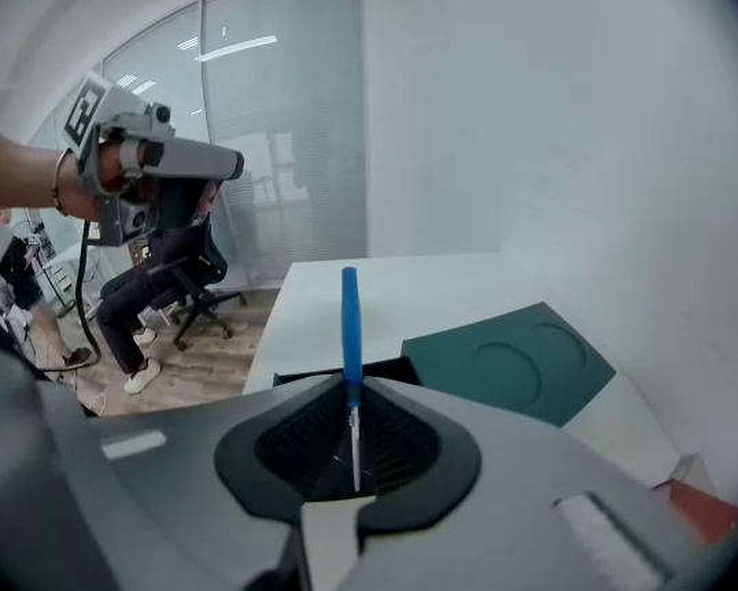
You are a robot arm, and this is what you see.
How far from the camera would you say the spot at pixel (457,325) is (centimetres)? Maybe 34.0 centimetres.
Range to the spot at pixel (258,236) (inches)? Maybe 55.8 inches.
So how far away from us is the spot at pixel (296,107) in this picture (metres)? Approximately 0.931 metres.
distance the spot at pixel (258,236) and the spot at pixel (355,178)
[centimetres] Just about 85.0 centimetres.
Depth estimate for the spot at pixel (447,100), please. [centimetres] 61.3 centimetres.
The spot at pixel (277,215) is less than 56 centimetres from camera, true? No.
